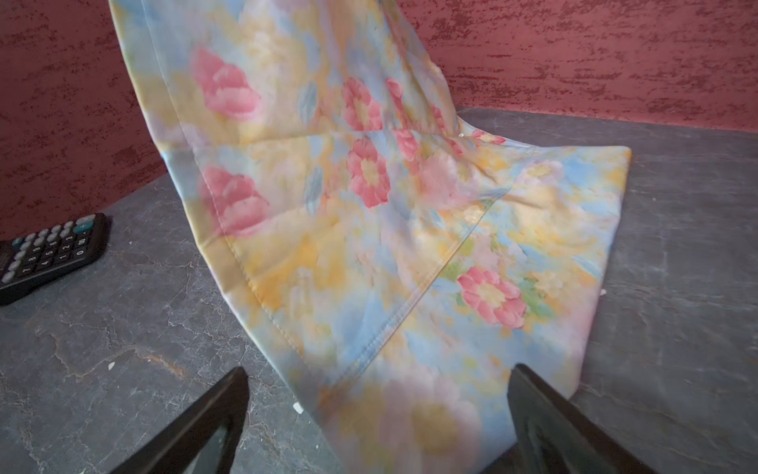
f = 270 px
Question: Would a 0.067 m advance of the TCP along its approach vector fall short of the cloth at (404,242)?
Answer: Yes.

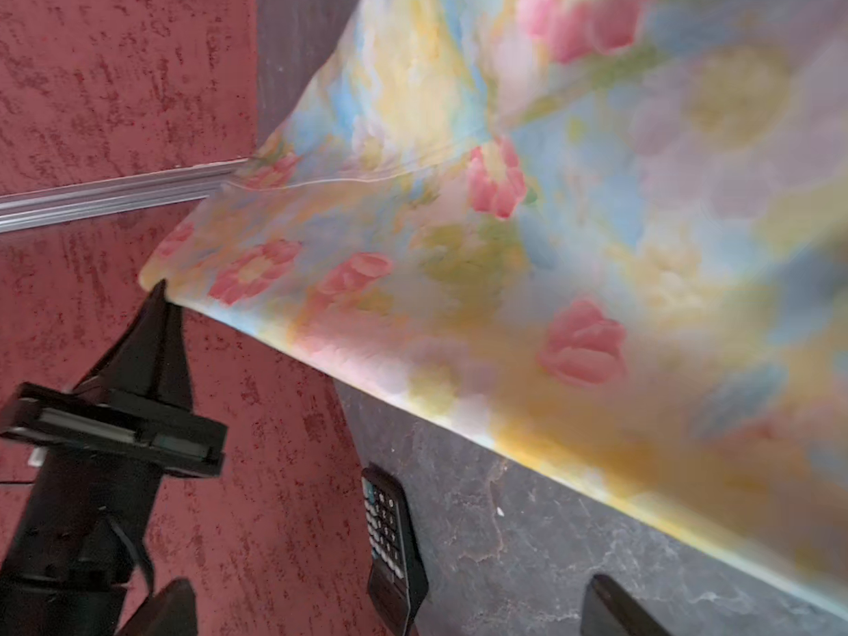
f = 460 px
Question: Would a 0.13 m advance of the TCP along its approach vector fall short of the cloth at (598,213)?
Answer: No.

